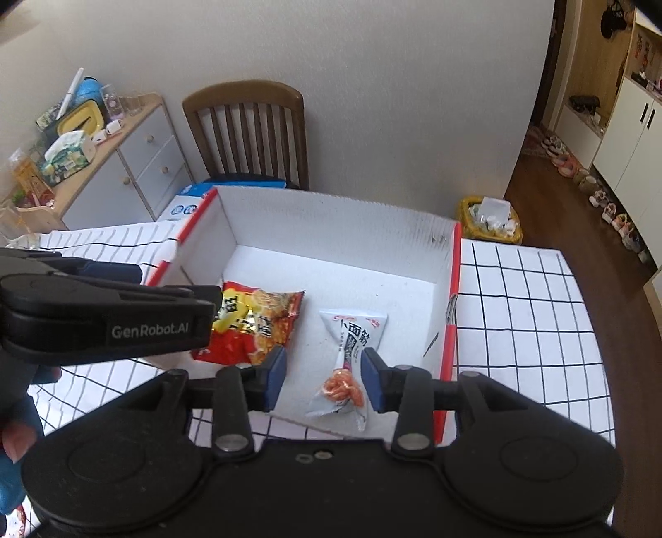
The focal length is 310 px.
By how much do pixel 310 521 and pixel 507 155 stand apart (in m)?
1.250

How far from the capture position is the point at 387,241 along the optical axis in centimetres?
33.7

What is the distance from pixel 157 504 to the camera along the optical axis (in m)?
0.035

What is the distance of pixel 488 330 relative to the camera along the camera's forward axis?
32.9cm

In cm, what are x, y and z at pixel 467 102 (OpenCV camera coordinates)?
(46.9, -59.0, 80.4)

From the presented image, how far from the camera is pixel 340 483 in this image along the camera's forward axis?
0.152 feet

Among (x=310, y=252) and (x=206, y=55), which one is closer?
(x=310, y=252)

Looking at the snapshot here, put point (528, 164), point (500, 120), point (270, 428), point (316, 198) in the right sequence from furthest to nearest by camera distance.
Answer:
point (528, 164), point (500, 120), point (316, 198), point (270, 428)

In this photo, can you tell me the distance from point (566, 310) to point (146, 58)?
1286 mm

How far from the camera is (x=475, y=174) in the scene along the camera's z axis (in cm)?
104.4

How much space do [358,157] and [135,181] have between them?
772mm

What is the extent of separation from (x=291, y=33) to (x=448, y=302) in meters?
0.887

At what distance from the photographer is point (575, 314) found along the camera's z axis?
1.066ft

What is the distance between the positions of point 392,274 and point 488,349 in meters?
0.151

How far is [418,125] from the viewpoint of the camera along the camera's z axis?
913mm

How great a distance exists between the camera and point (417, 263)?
13.78 inches

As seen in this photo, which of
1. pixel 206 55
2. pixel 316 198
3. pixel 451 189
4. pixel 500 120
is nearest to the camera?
pixel 316 198

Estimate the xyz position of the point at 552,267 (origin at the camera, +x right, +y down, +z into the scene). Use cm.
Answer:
(34.4, -2.1, 37.0)

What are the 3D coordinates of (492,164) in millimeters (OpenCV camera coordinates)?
(642, -447, 989)

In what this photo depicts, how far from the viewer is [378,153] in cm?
102.8

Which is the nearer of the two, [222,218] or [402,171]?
[222,218]

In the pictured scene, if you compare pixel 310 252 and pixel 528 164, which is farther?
pixel 528 164

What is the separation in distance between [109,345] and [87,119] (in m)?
1.039
